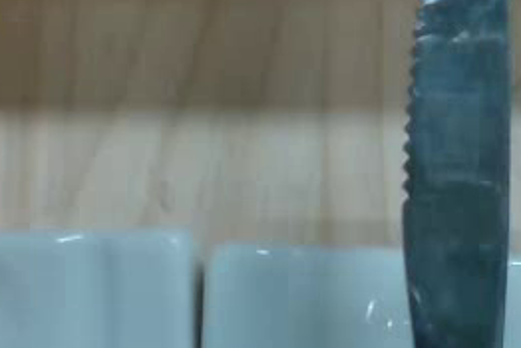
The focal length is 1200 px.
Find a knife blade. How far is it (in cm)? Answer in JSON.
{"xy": [456, 243], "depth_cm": 17.0}
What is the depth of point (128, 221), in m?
0.309
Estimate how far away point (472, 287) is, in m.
0.171
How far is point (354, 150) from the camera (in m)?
0.309
